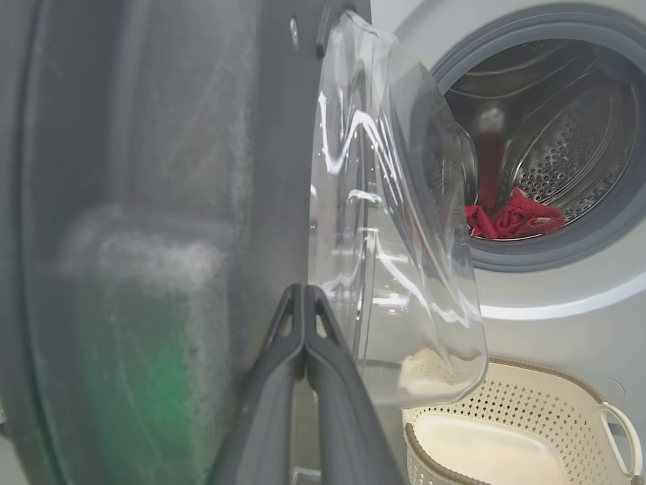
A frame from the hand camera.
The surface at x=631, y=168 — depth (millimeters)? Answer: 394 millimeters
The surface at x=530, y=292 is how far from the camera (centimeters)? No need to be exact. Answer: 50 centimeters
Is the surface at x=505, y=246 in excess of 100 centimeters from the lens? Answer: Nope
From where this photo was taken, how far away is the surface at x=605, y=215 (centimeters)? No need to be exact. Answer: 42 centimeters
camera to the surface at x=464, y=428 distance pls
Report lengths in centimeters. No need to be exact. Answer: 55 centimeters
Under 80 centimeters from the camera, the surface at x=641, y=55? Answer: Yep
